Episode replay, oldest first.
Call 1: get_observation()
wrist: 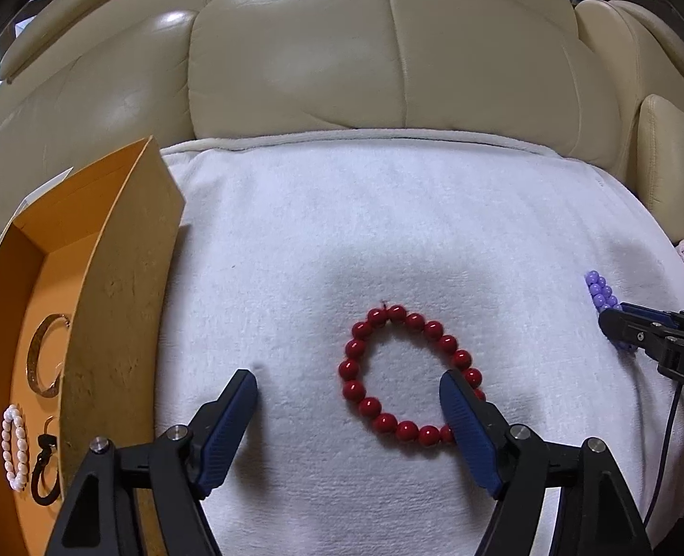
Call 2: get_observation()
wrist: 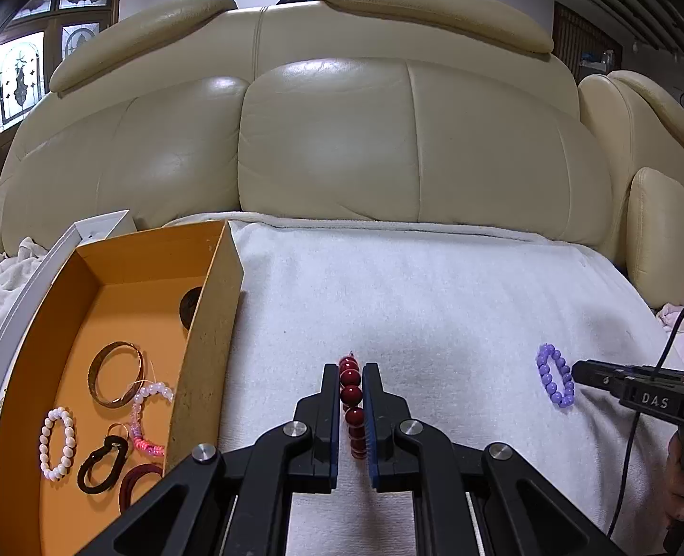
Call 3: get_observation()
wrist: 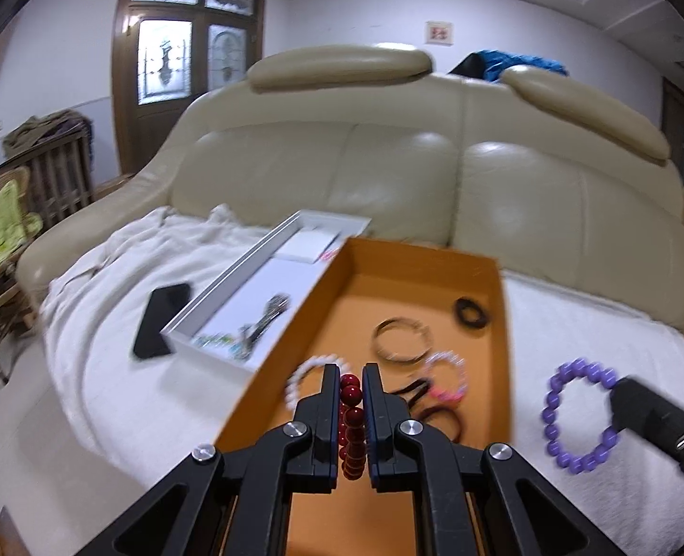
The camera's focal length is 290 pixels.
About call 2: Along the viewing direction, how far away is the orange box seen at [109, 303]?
The camera is 23.5 centimetres from the orange box seen at [109, 303].
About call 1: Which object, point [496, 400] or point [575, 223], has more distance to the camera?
Point [575, 223], it's more distant.
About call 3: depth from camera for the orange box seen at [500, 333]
The camera is 25.7 centimetres from the orange box seen at [500, 333].
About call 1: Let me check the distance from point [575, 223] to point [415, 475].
23.9 centimetres
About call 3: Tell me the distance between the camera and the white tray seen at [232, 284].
It's roughly 37.4 centimetres from the lens.
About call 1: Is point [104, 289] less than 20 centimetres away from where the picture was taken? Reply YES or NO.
YES.
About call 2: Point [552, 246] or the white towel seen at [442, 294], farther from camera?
Point [552, 246] is further.
